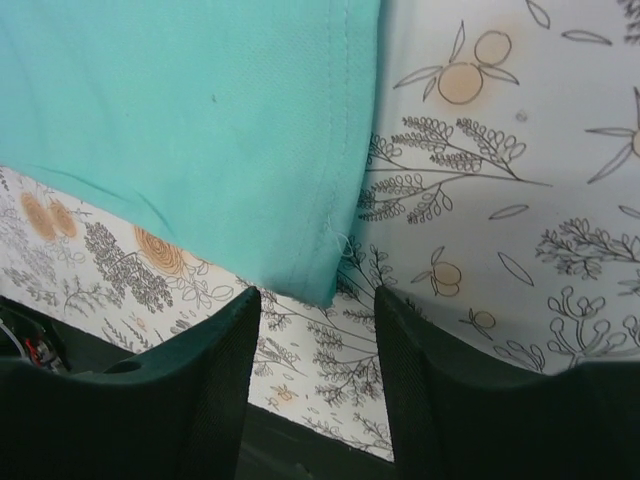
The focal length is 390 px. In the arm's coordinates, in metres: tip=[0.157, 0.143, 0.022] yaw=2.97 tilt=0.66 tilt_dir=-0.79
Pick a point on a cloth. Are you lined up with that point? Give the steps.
Cloth: pixel (210, 122)
Spot straight below the gripper: (327, 285)
Error right in the picture ~ -0.058 m
Error up in the picture ~ 0.056 m
Picture right, in the arm's axes = (cos(yaw), sin(yaw)) = (cos(2.97), sin(2.97)) = (-0.985, 0.171)
Picture up, in the arm's axes = (-sin(yaw), cos(yaw)) = (-0.171, -0.985)
Move = error right * picture right + error up * picture up = -0.058 * (-0.985, 0.171) + 0.056 * (-0.171, -0.985) = (0.048, -0.065) m
New position = tip + move = (0.157, 0.143) + (0.048, -0.065) = (0.205, 0.078) m
Length of the move = sqrt(0.048**2 + (-0.065)**2) = 0.081 m
Lined up (within 0.02 m)? 0.081 >= 0.02, so no
